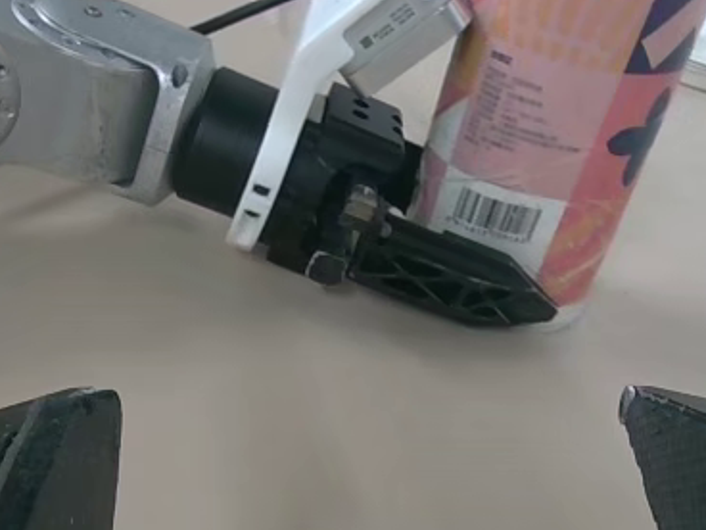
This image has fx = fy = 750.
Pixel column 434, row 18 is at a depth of 231 millimeters.
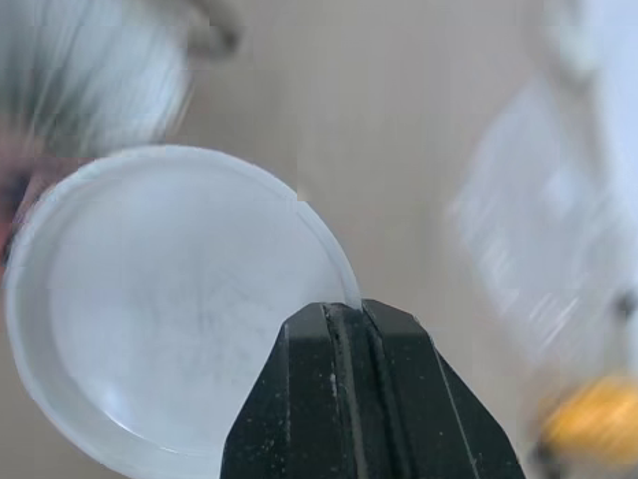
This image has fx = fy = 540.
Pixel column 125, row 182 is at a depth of 106 millimeters.
